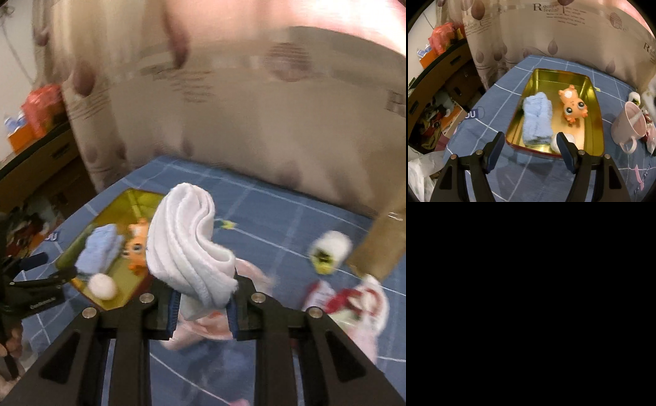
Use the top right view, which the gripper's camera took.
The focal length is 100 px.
the rolled light-blue towel at <537, 120> depth: 18.6 centimetres
the gold tin tray at <586, 80> camera depth: 25.3 centimetres
camera-to-orange plush toy at <574, 107> distance: 18.8 centimetres
the spot at pixel <497, 70> camera depth: 63.4 centimetres
